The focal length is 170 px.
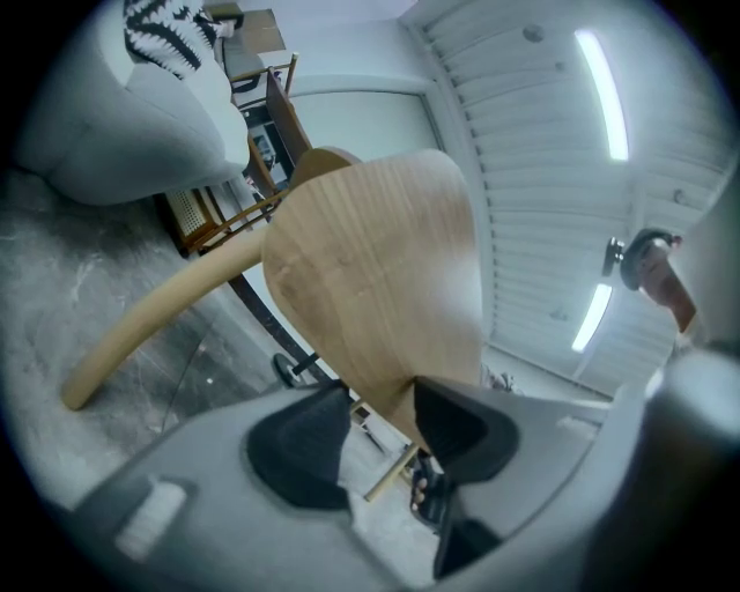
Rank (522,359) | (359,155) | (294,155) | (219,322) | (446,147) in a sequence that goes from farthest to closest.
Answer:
(522,359) > (446,147) > (359,155) > (294,155) > (219,322)

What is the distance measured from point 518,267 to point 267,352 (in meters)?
3.07

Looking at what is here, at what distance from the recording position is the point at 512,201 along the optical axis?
1746 mm

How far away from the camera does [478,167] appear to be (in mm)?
1744

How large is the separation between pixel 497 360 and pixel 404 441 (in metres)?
2.73

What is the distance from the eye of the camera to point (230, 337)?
1.721 ft

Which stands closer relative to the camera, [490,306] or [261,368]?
[261,368]

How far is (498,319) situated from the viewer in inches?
118.16

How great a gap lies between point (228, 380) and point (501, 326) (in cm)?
394.2

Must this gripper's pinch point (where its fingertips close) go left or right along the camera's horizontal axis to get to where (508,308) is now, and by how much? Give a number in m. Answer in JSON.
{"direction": "right", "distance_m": 2.311}

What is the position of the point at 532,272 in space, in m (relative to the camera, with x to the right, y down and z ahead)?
(2.211, -0.293, 2.020)

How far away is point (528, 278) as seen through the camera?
210.7 cm

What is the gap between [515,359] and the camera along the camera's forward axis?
2.84 meters

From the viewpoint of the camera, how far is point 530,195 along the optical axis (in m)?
1.53

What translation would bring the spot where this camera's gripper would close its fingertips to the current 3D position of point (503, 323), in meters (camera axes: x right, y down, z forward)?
(2.426, 0.540, 2.840)

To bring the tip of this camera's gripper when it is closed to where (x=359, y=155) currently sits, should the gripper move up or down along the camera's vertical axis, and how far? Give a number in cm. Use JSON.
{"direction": "up", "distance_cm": 121.7}

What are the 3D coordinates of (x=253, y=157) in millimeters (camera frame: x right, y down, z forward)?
(-487, -530, 497)

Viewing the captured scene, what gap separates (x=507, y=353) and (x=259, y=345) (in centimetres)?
405.8

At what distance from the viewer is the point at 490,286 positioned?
263.9cm

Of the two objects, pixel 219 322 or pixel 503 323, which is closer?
pixel 219 322

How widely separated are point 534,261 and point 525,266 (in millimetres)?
167

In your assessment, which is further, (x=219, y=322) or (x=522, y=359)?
(x=522, y=359)

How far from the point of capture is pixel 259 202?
1.850 ft

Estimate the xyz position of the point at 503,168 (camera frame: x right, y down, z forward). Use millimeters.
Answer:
(1517, -1510, 1574)

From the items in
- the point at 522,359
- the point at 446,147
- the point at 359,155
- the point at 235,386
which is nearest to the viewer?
the point at 235,386

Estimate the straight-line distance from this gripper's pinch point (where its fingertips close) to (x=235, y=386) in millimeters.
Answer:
532

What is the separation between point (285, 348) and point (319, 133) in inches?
63.80
